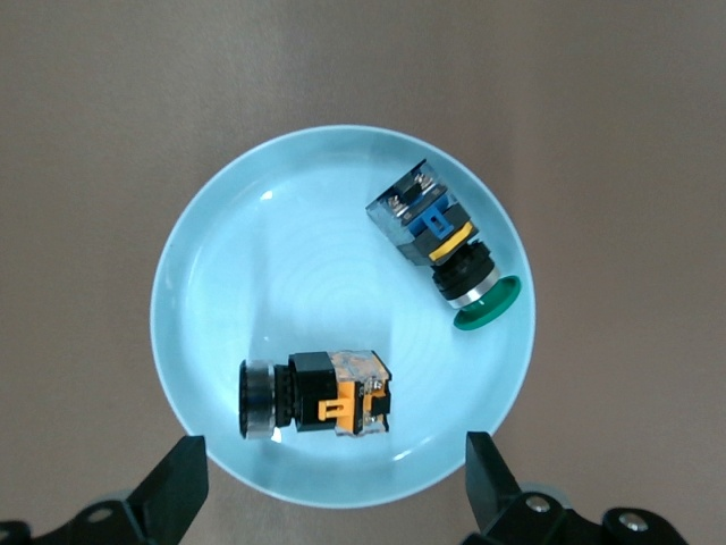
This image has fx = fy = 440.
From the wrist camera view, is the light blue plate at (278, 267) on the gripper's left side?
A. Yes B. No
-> A
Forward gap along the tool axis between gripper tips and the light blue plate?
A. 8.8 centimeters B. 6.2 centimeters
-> B
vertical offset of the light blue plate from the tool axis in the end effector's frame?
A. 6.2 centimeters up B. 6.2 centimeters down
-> A
